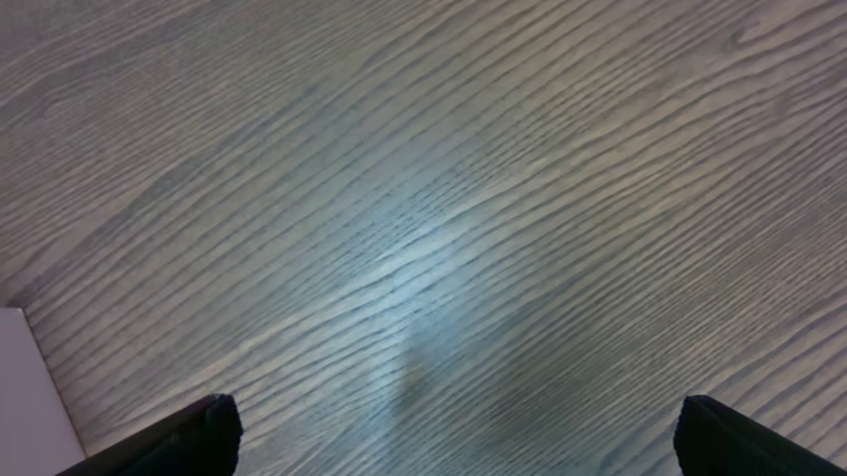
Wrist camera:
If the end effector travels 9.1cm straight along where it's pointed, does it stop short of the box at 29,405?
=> yes
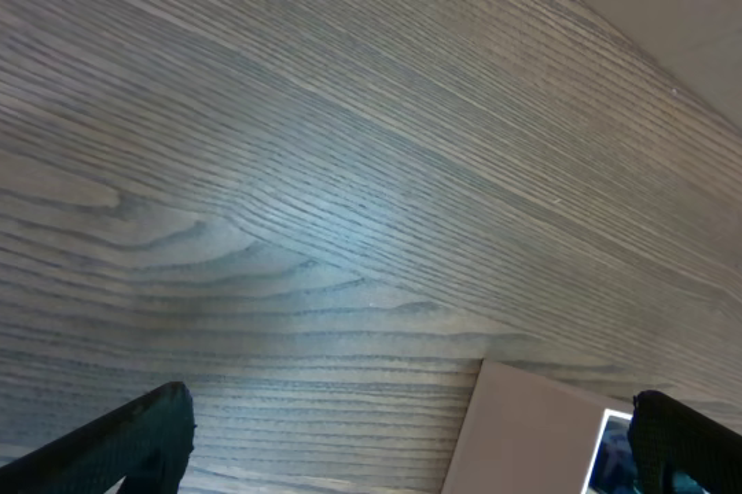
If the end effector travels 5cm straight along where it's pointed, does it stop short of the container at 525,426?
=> yes
